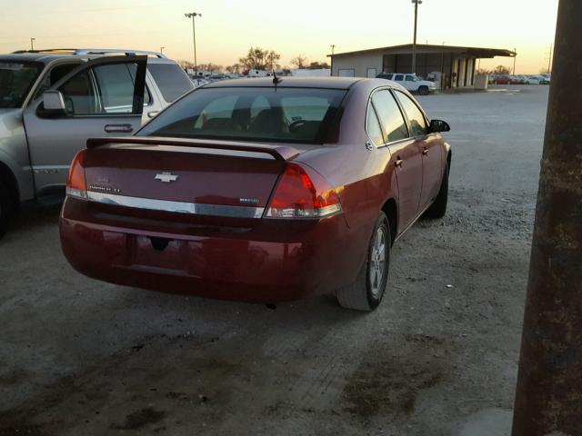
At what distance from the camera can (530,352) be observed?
2086mm

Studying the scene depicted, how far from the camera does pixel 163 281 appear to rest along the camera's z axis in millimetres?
3246

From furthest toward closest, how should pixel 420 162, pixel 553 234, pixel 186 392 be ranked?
pixel 420 162 > pixel 186 392 > pixel 553 234

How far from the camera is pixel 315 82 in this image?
4465 millimetres

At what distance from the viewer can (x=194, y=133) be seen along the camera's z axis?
13.3ft

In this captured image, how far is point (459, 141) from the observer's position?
14.3 m

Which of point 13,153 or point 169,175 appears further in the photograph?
point 13,153

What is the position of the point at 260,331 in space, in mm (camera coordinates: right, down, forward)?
(-197, 733, 3838)

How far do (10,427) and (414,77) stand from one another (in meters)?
48.7

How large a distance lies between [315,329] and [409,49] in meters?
62.4

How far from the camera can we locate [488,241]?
19.3 feet

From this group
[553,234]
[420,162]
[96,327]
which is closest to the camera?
[553,234]

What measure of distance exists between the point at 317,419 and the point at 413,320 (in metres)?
1.38

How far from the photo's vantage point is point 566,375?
2020 millimetres

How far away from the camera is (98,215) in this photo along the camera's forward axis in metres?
3.42

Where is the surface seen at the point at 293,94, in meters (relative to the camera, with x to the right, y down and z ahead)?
(0.02, -0.90, 4.30)

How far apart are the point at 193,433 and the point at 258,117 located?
2249 mm

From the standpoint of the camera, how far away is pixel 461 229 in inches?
248

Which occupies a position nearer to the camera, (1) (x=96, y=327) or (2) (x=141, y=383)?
(2) (x=141, y=383)

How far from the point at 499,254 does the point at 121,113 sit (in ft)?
13.6

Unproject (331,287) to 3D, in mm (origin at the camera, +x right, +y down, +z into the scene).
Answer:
(231, 397, 3381)

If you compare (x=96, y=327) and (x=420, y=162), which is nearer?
(x=96, y=327)

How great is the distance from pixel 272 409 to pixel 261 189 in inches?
43.7
